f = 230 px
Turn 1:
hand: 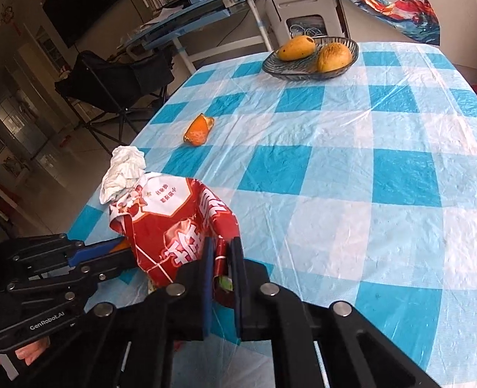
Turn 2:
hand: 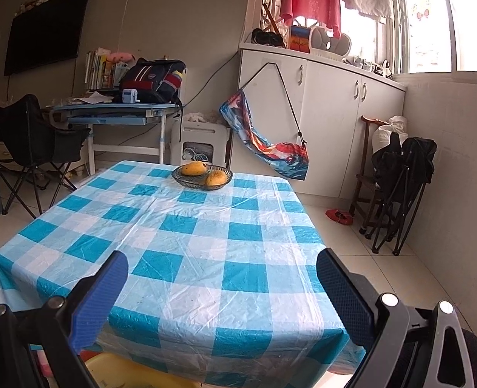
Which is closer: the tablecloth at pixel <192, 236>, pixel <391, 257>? The tablecloth at pixel <192, 236>.
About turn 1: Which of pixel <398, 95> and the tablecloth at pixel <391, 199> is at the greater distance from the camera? Pixel <398, 95>.
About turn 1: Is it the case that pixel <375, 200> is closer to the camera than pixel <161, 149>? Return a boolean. True
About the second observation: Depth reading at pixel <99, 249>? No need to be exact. 0.27 m.
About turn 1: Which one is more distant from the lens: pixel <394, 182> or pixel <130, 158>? Pixel <130, 158>.
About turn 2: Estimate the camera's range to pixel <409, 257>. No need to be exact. 1.05 m.
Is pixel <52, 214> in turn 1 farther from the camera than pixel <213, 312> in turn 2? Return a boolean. True
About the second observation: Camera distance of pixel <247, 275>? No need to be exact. 0.27 m.
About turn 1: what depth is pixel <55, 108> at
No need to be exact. 2.93 m.
